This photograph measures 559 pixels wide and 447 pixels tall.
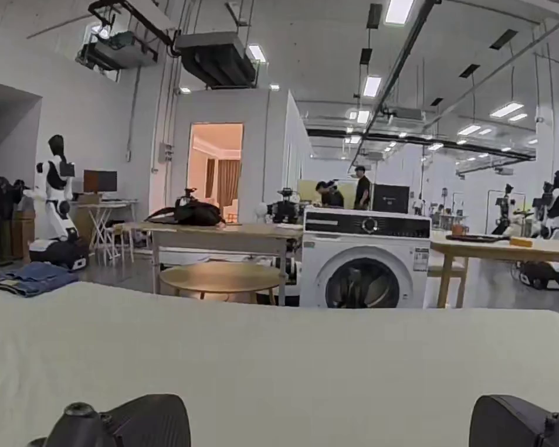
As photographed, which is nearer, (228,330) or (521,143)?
(228,330)

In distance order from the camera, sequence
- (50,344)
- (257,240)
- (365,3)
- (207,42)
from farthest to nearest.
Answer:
(365,3) → (207,42) → (257,240) → (50,344)

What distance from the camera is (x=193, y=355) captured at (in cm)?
62.6

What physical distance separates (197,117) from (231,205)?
200.2 centimetres

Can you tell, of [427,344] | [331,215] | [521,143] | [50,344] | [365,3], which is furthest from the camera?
[521,143]

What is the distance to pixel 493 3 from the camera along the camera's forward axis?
186.62 inches

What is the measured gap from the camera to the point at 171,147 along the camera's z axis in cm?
659.8

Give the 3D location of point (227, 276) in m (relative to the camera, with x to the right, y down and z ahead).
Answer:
(-0.304, 0.306, 1.916)

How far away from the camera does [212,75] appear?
5.692 meters

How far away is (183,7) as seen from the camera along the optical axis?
551.9cm

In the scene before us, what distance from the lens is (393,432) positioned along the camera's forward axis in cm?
38.1

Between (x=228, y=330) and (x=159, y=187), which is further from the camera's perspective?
(x=159, y=187)

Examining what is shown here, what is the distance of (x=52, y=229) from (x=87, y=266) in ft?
2.174

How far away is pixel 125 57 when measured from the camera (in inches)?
208.25

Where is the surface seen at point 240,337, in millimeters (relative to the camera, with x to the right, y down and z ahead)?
(-95, 260, 738)

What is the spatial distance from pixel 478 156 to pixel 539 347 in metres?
8.285

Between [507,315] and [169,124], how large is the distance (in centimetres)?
669.3

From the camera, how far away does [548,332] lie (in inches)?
27.38

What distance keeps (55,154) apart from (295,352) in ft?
12.814

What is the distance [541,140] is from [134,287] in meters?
7.382

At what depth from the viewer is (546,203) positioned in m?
3.380

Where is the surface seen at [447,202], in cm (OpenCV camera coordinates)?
(411.8, -55.8, 752.1)

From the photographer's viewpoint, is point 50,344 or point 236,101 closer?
point 50,344
